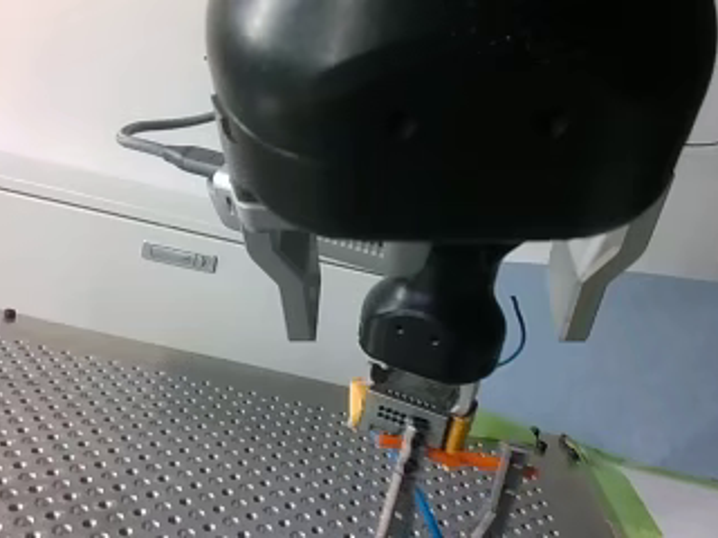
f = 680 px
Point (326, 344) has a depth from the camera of 1126 millimetres.
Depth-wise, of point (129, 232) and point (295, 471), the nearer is point (295, 471).
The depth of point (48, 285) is 1119 millimetres.
